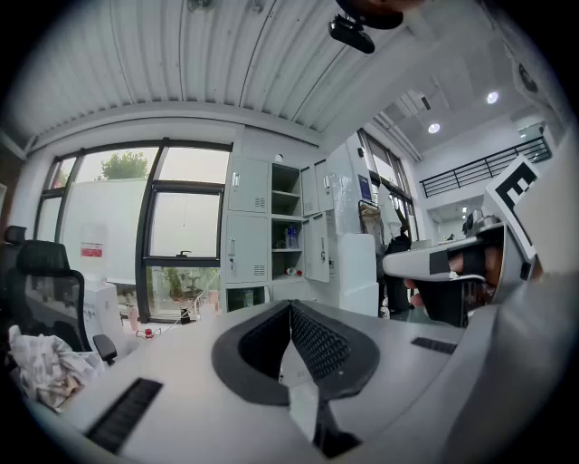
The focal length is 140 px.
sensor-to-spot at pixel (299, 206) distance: 109 cm.
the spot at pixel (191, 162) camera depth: 140 cm.
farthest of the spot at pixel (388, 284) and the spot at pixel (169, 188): The spot at pixel (388, 284).
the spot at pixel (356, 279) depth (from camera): 112 cm.
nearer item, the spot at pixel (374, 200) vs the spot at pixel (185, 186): The spot at pixel (185, 186).
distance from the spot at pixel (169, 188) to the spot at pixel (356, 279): 216 cm.
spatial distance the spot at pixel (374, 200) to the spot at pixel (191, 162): 298 cm.
